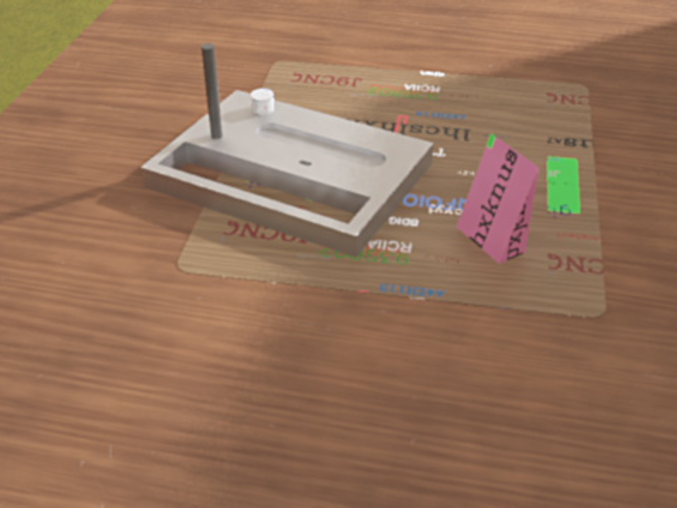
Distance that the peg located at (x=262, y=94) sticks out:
1.2 cm
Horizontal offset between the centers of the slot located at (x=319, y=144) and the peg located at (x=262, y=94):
6.4 cm
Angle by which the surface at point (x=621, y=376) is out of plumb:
90°
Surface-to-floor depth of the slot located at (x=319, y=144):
0.4 cm
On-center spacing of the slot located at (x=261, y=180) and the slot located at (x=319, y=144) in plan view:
5.8 cm
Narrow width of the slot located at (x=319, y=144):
2.0 cm
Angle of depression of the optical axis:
39°
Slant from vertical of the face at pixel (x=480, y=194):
18°
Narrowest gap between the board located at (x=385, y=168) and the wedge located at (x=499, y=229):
4.3 cm
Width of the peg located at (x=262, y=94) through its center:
1.6 cm
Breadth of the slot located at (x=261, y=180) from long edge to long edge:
3.2 cm
